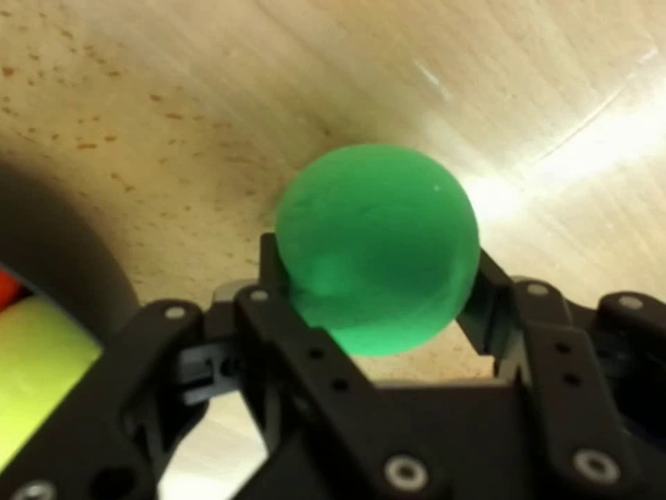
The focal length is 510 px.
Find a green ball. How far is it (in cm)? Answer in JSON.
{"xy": [377, 208], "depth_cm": 13.0}
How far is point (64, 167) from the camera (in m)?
0.165
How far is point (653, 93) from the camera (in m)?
0.157
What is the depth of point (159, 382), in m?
0.101
